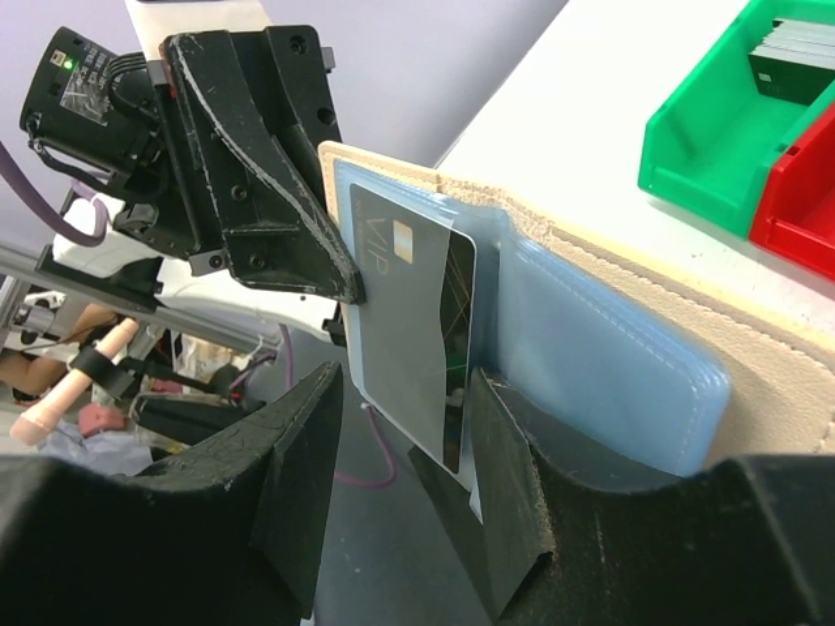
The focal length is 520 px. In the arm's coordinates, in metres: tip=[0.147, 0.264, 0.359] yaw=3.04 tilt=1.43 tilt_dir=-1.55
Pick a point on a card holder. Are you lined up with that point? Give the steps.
Card holder: at (607, 365)
Spot straight below the gripper: (425, 384)
Gap right in the image ≈ 0.062 m
Gap up in the image ≈ -0.018 m (as if seen from straight overhead; perspective puts the point's pixel above the landing spot)
Image right, in the arm's axes = (cos(yaw), sin(yaw)) = (cos(3.04), sin(3.04)) = (-0.995, 0.101)
Image up, in the arm's axes = (-sin(yaw), cos(yaw)) = (-0.101, -0.995)
Move = gap right * image right + gap up * image up = 0.062 * (-0.995, 0.101) + (-0.018) * (-0.101, -0.995) = (-0.060, 0.024) m
Target = tip + move = (0.147, 0.264) + (-0.060, 0.024) = (0.087, 0.288) m
Distance to move = sqrt((-0.060)^2 + 0.024^2) = 0.065 m
Lined up (within 0.02 m)? 0.065 >= 0.02, so no
